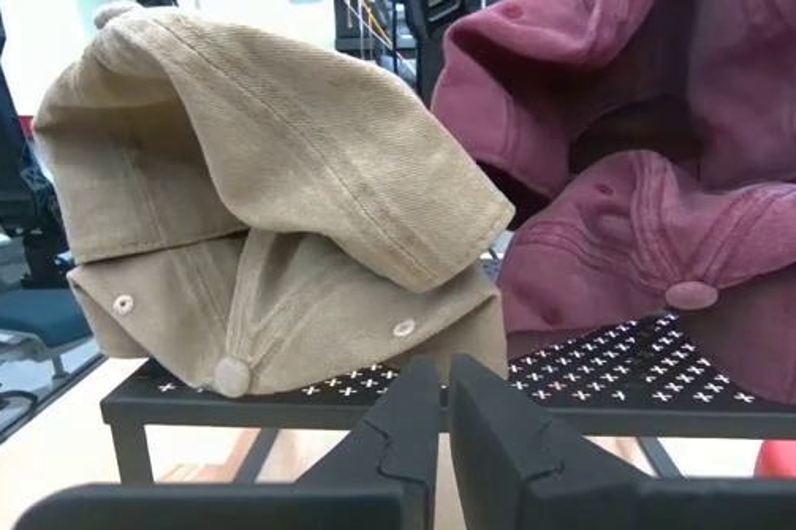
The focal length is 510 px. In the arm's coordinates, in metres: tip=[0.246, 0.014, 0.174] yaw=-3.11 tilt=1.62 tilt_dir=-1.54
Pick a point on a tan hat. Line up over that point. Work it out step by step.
Tan hat: pixel (260, 208)
Spot straight below the gripper: below the image
Error right in the image ≈ -0.062 m
Error up in the image ≈ 0.092 m
Image right, in the arm's axes = (cos(yaw), sin(yaw)) = (cos(-3.11), sin(-3.11)) = (-1.000, -0.032)
Image up, in the arm's axes = (-sin(yaw), cos(yaw)) = (0.032, -1.000)
Move = error right × image right + error up × image up = -0.062 × (-1.000, -0.032) + 0.092 × (0.032, -1.000) = (0.065, -0.090) m
New position = tip + move = (0.246, 0.014) + (0.065, -0.090) = (0.311, -0.076) m
Length of the move = √(0.065² + (-0.090)²) = 0.111 m
Already lined up (within 0.02 m)? 0.111 ≥ 0.02, so no
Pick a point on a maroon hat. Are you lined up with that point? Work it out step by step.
Maroon hat: pixel (686, 208)
Spot straight below the gripper: below the image
Error right in the image ≈ 0.108 m
Error up in the image ≈ 0.113 m
Image right, in the arm's axes = (cos(yaw), sin(yaw)) = (cos(-3.11), sin(-3.11)) = (-1.000, -0.032)
Image up, in the arm's axes = (-sin(yaw), cos(yaw)) = (0.032, -1.000)
Move = error right × image right + error up × image up = 0.108 × (-1.000, -0.032) + 0.113 × (0.032, -1.000) = (-0.104, -0.116) m
New position = tip + move = (0.246, 0.014) + (-0.104, -0.116) = (0.142, -0.102) m
Length of the move = √((-0.104)² + (-0.116)²) = 0.156 m
Lined up (within 0.02 m)? 0.156 ≥ 0.02, so no
